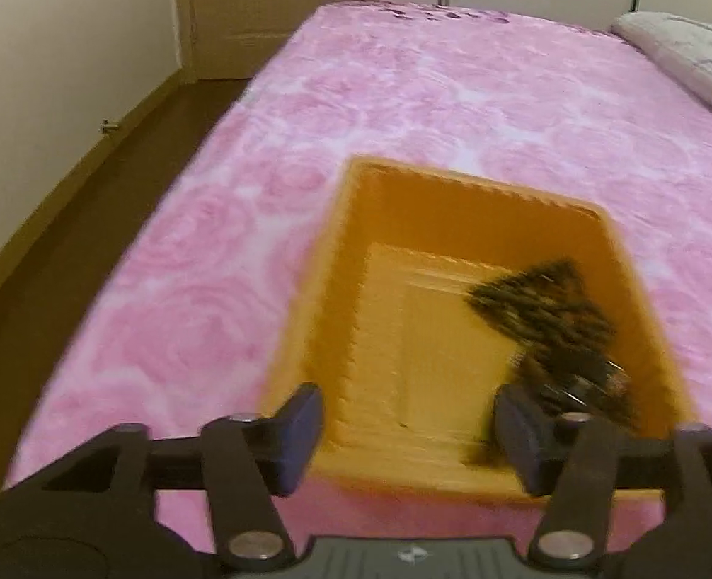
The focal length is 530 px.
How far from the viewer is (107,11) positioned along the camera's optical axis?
4.996 ft

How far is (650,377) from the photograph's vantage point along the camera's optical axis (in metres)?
0.26

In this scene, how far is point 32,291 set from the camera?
1.24 metres

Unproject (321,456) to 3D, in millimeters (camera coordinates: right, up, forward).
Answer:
(-14, -65, 199)

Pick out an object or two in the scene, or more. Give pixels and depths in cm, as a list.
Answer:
- wooden floor (78, 248): 138.9 cm
- orange plastic tray (425, 185): 38.7 cm
- pink rose-patterned bedspread (425, 86): 74.9 cm

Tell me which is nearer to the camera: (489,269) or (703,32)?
(489,269)

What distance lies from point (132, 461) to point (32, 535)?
0.03 meters

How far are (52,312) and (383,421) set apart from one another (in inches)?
47.69

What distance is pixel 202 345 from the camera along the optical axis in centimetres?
32.7

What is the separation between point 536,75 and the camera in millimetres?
849

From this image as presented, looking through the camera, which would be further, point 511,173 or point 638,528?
point 511,173

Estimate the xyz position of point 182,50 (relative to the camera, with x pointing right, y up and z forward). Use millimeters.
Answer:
(-825, 1083, 2177)

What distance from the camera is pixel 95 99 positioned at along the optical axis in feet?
5.23

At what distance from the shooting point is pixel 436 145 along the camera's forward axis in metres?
0.59

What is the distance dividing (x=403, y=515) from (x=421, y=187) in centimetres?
23.9

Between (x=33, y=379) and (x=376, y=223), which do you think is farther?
(x=33, y=379)

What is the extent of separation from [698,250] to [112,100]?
6.161 feet

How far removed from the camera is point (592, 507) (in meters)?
0.07
